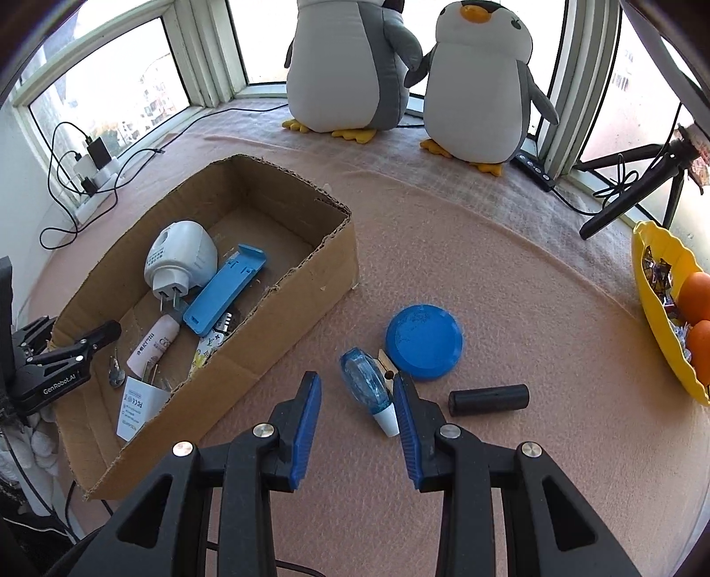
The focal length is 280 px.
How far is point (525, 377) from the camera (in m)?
0.16
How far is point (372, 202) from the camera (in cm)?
24.3
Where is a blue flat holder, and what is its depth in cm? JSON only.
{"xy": [223, 289], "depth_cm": 18.5}
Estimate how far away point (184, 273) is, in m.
0.17
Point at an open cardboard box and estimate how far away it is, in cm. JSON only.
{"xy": [284, 337], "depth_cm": 15.8}
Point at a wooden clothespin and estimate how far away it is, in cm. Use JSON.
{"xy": [384, 362], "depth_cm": 16.2}
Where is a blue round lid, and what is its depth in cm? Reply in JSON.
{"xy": [423, 339], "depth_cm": 16.5}
